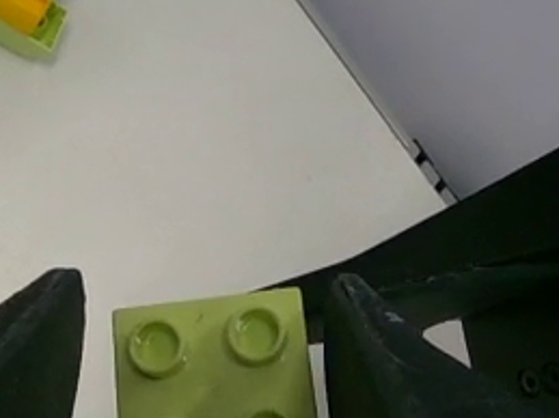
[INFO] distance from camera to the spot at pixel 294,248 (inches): 23
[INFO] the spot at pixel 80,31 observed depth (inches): 20
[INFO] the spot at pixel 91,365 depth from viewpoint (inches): 18
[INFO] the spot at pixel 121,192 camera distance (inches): 20
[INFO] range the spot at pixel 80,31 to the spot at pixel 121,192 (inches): 4
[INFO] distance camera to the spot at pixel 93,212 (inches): 19
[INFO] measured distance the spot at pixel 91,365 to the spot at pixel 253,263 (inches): 5
